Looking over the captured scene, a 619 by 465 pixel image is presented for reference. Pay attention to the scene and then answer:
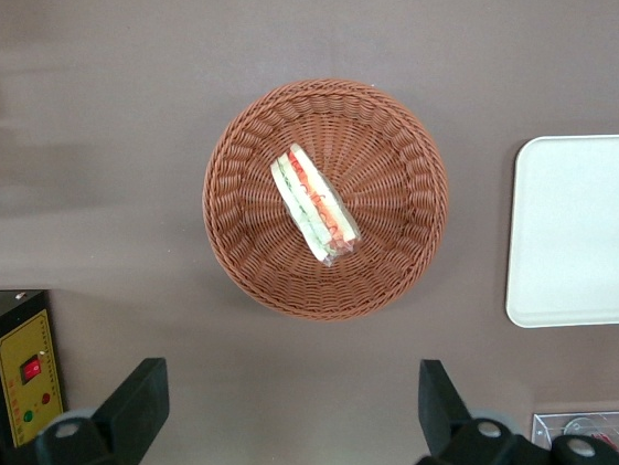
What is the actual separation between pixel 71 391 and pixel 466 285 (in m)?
0.59

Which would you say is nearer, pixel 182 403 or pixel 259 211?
pixel 259 211

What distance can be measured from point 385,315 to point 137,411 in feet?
1.65

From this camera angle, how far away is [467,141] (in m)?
0.54

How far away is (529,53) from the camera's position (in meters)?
0.52

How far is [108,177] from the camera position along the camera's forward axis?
56.1cm

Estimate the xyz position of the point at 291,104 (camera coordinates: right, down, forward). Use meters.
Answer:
(-0.020, -0.148, 0.496)

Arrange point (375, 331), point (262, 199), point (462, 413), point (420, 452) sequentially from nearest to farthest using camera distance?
1. point (462, 413)
2. point (262, 199)
3. point (375, 331)
4. point (420, 452)

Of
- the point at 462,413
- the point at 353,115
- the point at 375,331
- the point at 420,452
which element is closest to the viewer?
the point at 462,413

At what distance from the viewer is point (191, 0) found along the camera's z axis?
51.1 cm

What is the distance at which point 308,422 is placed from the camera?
0.64 metres

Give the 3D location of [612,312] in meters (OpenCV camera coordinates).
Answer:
(0.437, 0.114, 0.594)

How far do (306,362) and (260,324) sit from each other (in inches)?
3.44

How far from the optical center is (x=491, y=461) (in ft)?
0.30

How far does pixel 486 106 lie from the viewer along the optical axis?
532 mm

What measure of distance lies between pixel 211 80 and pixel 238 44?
0.05 m

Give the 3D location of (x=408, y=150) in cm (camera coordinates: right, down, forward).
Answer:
(12.1, -9.9, 51.5)

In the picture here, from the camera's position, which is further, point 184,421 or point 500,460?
point 184,421

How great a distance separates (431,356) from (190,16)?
0.55 meters

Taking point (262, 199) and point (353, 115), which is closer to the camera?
point (353, 115)

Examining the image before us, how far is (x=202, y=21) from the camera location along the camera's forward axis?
0.52 metres

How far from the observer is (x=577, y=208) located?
55.9 centimetres

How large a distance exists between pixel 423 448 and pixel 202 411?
340mm
